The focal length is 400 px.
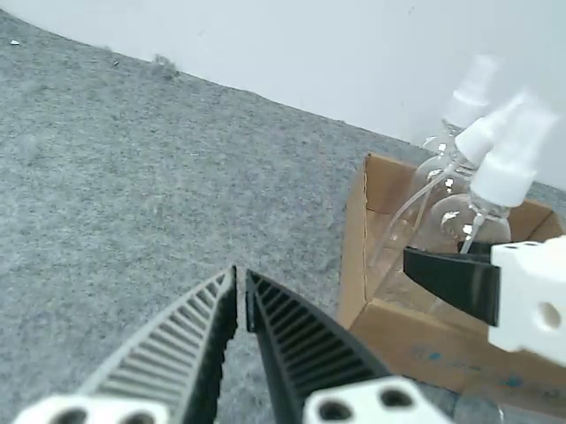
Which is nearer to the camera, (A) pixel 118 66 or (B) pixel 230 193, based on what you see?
(B) pixel 230 193

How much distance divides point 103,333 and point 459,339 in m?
0.180

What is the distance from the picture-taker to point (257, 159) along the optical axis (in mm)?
363

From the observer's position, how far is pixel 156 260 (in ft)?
0.825

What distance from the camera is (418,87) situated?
1.396ft

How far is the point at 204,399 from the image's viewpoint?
0.084 metres

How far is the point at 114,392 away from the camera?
0.250ft

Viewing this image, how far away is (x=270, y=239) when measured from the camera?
0.288 metres

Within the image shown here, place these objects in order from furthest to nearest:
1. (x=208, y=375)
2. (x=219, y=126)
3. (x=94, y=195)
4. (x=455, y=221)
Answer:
(x=219, y=126) > (x=94, y=195) > (x=455, y=221) > (x=208, y=375)

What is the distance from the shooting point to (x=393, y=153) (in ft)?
1.430

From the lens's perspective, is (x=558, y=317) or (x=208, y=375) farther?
(x=558, y=317)

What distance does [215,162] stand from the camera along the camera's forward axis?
34.4 centimetres

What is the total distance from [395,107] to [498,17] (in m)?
0.122

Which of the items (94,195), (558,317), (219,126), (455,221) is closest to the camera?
(558,317)

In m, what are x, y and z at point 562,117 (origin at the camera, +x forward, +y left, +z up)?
(0.417, -0.293, 0.101)

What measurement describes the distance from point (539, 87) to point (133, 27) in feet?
1.413

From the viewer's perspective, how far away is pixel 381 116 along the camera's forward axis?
0.451m

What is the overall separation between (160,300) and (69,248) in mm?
67

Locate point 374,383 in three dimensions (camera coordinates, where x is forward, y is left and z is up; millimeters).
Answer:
(76, -17, -32)

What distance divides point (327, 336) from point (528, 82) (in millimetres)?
422

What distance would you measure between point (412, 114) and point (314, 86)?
11.4cm

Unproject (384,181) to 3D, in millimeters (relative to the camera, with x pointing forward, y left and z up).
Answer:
(314, -80, 25)
